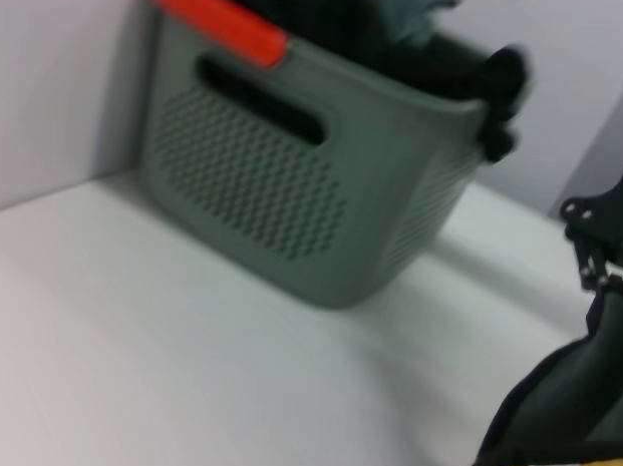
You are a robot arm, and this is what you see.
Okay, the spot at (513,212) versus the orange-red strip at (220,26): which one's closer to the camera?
The orange-red strip at (220,26)
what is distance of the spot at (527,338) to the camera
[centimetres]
55.7 centimetres
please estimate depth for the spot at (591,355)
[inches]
11.6 inches
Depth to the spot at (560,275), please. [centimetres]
71.6 centimetres
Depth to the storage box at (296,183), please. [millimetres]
436 millimetres
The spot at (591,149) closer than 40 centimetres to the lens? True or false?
False
